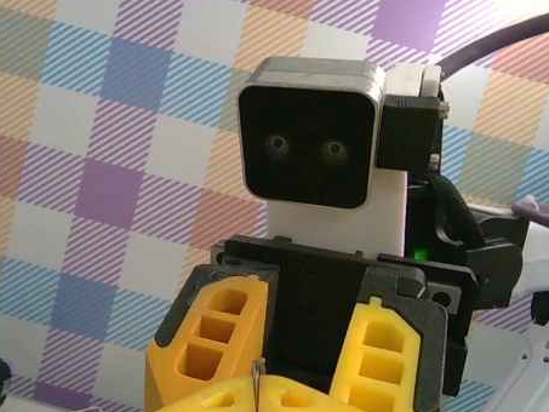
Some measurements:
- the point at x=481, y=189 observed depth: 700 millimeters
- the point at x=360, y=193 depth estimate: 152 millimeters
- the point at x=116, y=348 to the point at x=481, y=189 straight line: 588 millimeters
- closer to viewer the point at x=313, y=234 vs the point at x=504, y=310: the point at x=313, y=234
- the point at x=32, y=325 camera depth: 698 millimeters
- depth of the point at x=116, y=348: 702 millimeters
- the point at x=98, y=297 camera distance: 698 millimeters
